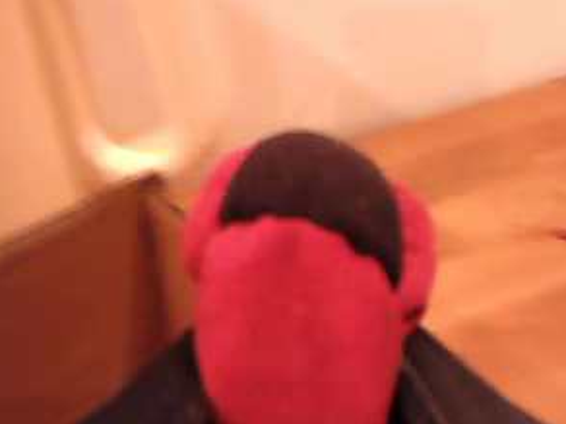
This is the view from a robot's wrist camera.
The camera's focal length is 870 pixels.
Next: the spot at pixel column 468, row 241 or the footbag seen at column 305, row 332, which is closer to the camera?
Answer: footbag seen at column 305, row 332
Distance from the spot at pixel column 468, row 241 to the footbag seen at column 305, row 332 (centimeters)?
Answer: 46.2
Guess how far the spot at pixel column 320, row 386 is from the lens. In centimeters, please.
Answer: 8.7
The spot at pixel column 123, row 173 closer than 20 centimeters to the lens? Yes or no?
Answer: no
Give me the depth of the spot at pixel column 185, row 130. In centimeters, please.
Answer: 38.8
